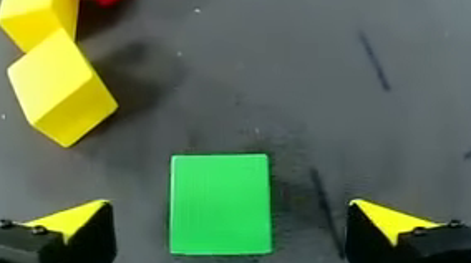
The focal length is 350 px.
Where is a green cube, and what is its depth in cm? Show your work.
Pixel: (219, 192)
Endpoints: (171, 204), (269, 204)
Apparent size = 269 - 171 = 98 px
Real size ≈ 2.8 cm
Distance from the camera = focal length * real size / apparent size = 350 * 2.8 / 98 = 10.0 cm
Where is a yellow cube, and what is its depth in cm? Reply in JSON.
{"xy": [63, 98], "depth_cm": 11.1}
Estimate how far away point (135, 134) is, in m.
0.137
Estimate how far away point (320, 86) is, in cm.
14.6
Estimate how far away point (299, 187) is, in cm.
12.8
